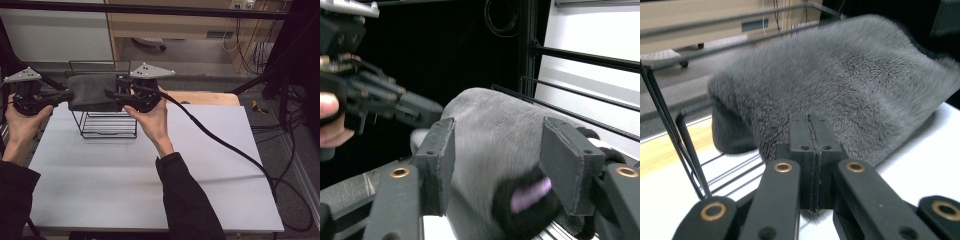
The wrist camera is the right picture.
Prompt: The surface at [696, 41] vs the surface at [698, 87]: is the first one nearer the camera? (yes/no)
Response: yes

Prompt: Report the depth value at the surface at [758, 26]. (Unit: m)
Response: around 1.5 m

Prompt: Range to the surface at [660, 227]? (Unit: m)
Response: around 0.3 m

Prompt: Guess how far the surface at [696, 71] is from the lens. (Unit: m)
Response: around 1.6 m

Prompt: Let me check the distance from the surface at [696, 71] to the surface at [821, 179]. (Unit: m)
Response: around 1.8 m

